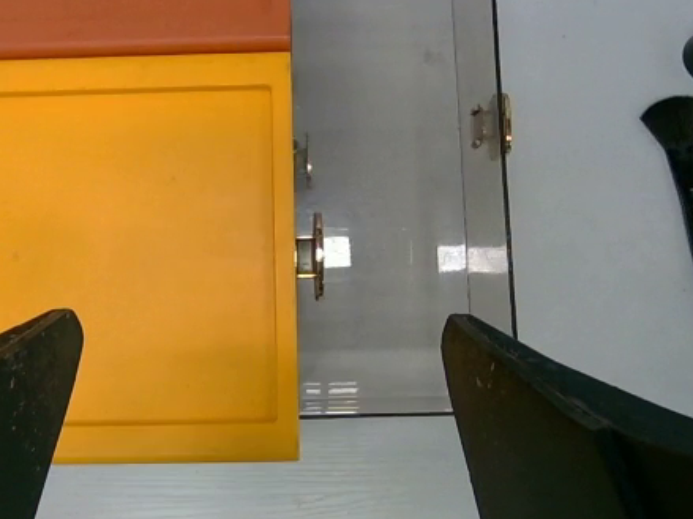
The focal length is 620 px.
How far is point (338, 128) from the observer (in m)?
0.488

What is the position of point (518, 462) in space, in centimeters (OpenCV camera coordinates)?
(2.9, 3.5, 10.8)

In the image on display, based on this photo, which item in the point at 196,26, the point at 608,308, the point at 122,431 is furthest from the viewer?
the point at 608,308

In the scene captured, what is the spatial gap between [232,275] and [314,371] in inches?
9.45

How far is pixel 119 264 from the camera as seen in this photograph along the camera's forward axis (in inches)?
9.40

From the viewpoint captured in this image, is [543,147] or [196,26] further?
[543,147]

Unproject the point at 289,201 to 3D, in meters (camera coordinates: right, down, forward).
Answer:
(-0.023, -0.023, 0.245)

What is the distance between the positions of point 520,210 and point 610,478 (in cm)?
43.1

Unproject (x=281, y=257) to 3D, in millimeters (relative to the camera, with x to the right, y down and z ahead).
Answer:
(-26, -1, 242)

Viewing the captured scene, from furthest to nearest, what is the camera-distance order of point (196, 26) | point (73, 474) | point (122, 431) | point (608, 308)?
point (608, 308), point (73, 474), point (196, 26), point (122, 431)

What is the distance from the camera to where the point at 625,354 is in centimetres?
48.7

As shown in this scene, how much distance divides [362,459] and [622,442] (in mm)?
408

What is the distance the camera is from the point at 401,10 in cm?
50.3

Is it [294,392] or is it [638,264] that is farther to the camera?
[638,264]

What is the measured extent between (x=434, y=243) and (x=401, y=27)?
6.98 inches

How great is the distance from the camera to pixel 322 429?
1.522 ft

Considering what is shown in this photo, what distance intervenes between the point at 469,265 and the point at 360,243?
0.085 meters

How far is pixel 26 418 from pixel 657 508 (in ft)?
0.344

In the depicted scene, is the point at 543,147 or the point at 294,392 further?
the point at 543,147

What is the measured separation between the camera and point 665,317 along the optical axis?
492 millimetres

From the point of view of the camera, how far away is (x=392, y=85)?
0.495m

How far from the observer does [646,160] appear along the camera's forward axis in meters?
0.504

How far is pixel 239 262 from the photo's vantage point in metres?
0.242
